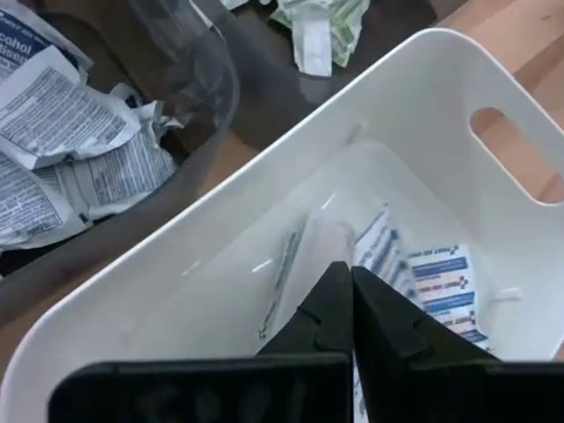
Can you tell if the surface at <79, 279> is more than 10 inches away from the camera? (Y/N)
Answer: N
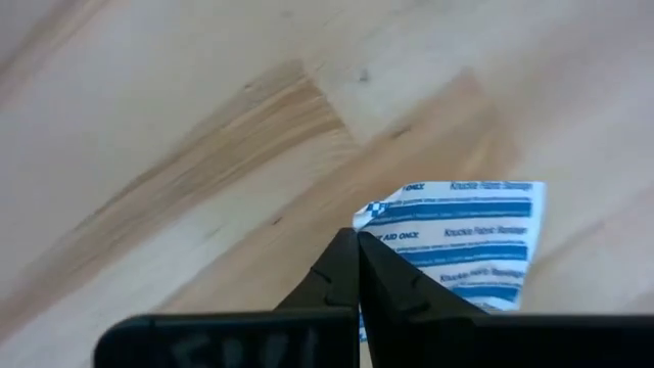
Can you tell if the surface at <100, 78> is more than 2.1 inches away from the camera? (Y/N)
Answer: Y
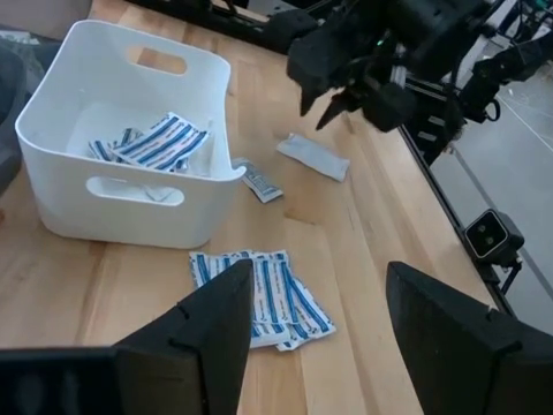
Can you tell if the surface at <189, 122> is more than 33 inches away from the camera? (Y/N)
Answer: N
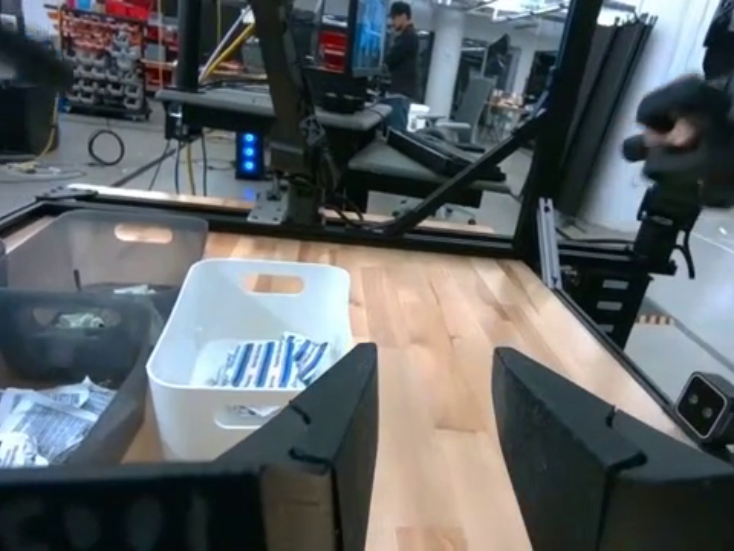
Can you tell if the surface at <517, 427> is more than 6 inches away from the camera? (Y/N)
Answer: N
